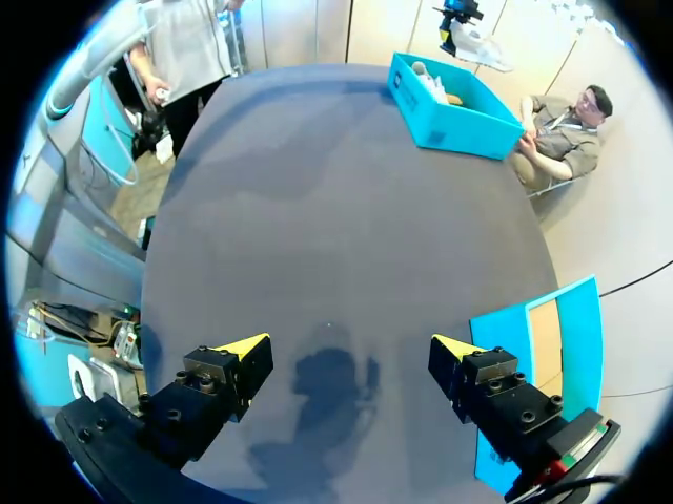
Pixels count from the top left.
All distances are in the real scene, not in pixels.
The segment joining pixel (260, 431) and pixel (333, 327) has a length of twenty-two centimetres.
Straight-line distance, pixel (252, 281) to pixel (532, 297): fifty-eight centimetres.
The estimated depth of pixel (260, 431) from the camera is twenty-five centimetres.
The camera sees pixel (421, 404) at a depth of twenty-nine centimetres.
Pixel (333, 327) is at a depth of thirty-three centimetres.
